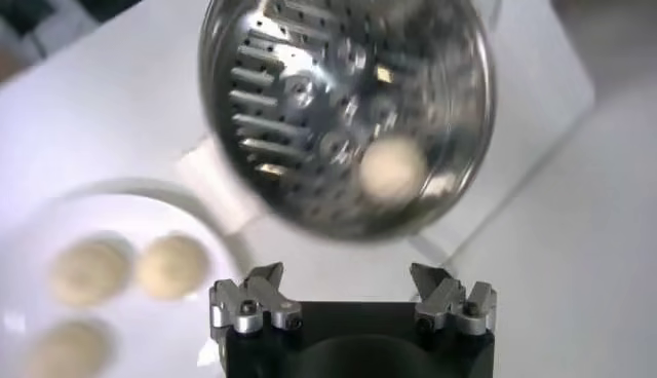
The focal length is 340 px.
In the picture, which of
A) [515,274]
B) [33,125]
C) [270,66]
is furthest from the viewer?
[515,274]

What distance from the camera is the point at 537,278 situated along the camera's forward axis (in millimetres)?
630

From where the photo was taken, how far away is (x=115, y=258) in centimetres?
43.5

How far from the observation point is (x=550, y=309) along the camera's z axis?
2.098ft

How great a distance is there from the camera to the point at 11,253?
40.6 cm

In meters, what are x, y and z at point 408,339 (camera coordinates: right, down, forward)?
(0.031, 0.062, 0.139)

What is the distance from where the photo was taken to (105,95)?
0.43 m

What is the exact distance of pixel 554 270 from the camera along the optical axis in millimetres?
642

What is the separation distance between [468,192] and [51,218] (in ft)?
2.03

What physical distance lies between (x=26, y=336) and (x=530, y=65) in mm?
884

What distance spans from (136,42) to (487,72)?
0.44m

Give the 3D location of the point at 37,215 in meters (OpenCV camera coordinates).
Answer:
(-0.366, 0.031, 0.414)

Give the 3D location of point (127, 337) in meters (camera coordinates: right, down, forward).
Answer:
(-0.270, 0.194, 0.440)

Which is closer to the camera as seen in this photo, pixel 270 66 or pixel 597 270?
pixel 270 66

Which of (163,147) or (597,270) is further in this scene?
(597,270)

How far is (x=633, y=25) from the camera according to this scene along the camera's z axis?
0.67 m

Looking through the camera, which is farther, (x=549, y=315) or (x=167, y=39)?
(x=549, y=315)

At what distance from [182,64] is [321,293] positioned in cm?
38.7

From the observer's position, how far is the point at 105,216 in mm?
432

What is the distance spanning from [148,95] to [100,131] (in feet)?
0.25

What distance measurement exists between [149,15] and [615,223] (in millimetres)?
911

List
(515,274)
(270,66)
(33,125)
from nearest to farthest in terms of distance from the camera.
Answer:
1. (270,66)
2. (33,125)
3. (515,274)

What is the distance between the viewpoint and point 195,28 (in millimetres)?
467
